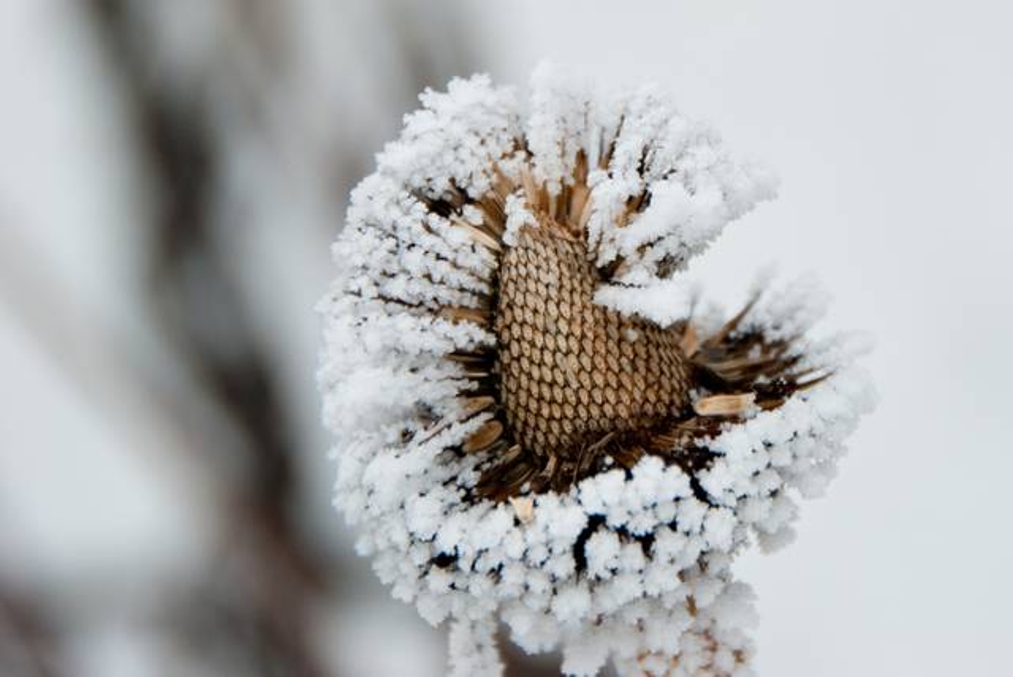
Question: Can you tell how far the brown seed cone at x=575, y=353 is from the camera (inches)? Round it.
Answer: ~5 inches

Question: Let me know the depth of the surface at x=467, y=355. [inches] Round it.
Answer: ~5 inches

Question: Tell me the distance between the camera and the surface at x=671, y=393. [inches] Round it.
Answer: ~5 inches

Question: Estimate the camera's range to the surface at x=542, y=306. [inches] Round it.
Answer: ~5 inches

